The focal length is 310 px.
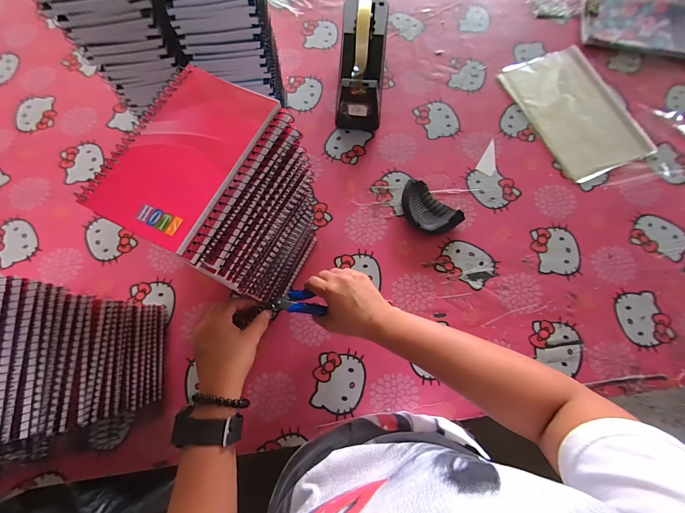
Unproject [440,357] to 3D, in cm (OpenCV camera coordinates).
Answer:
(11.1, 11.4, 34.5)

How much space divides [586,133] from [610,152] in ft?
0.169

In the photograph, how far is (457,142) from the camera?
54.6cm

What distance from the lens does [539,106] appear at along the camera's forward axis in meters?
0.564

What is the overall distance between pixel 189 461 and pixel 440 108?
0.633 metres

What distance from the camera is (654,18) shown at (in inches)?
24.12

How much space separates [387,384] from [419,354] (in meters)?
0.109

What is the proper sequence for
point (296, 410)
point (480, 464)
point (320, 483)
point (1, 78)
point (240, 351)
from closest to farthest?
point (480, 464), point (320, 483), point (240, 351), point (296, 410), point (1, 78)

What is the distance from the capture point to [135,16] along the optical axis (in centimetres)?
30.5

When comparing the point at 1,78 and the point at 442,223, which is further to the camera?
the point at 1,78

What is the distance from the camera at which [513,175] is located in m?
0.516

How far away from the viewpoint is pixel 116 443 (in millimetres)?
414

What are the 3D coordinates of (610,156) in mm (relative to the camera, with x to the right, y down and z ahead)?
(463, -173, 526)

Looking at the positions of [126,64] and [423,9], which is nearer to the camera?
[126,64]

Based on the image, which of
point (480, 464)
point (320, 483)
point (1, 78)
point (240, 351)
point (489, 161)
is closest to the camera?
point (480, 464)

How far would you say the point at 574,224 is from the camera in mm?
496

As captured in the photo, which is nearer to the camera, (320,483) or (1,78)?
(320,483)

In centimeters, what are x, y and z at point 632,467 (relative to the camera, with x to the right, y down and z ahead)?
(20.1, 14.6, 21.2)

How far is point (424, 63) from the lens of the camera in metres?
0.602

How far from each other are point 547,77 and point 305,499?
2.575 feet

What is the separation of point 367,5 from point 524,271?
0.481 metres

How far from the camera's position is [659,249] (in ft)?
1.597

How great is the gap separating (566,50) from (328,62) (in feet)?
1.505
